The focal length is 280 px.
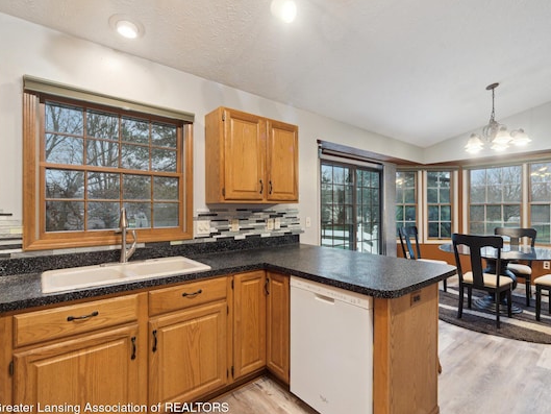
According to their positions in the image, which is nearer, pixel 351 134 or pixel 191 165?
pixel 191 165

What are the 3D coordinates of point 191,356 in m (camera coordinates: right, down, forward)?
(-0.50, 0.90, 1.76)

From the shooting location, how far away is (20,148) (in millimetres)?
1786

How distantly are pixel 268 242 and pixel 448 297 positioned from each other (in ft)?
9.08

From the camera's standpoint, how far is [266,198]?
2.46 meters

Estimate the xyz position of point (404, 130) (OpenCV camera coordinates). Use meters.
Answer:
(1.95, -1.14, 4.13)

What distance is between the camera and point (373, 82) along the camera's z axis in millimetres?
2760

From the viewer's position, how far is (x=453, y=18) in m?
2.00

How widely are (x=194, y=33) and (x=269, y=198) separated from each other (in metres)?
1.32

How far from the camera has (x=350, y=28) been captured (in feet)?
6.59

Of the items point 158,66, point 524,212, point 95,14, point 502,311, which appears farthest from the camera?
point 524,212

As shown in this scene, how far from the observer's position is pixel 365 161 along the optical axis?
4.40m

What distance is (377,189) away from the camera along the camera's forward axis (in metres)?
4.76

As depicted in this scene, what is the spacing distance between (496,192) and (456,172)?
2.30 ft

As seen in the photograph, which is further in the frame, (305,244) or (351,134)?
(351,134)

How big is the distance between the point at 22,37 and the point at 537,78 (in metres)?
4.73

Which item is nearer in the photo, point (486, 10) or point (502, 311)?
point (486, 10)

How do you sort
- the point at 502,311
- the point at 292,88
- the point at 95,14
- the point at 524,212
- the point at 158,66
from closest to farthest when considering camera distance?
the point at 95,14, the point at 158,66, the point at 292,88, the point at 502,311, the point at 524,212

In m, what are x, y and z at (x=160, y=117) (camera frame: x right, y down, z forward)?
(-0.89, -0.70, 2.28)

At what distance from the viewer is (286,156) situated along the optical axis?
2.59 m

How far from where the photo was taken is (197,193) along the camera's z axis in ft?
8.00

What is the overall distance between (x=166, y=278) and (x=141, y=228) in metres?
0.76

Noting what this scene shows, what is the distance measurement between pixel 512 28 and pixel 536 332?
9.28ft
